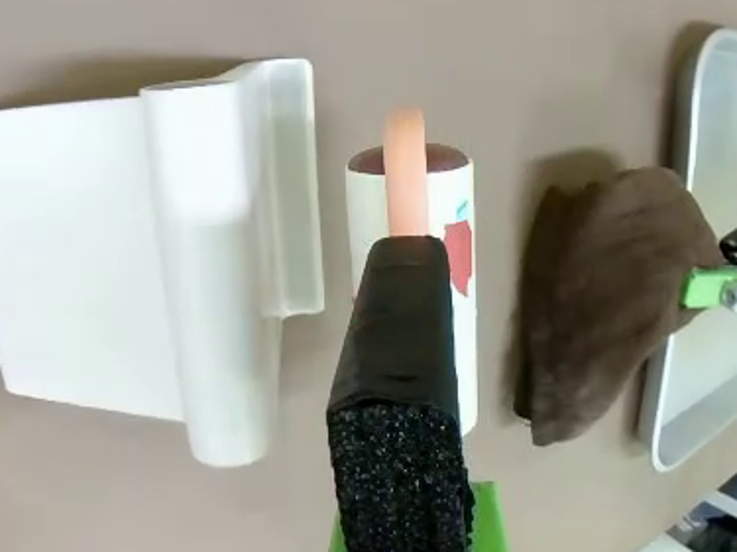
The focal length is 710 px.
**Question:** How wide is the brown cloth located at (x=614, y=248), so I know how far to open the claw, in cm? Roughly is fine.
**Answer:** 10 cm.

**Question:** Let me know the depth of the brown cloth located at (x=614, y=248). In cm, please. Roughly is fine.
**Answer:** 38 cm.

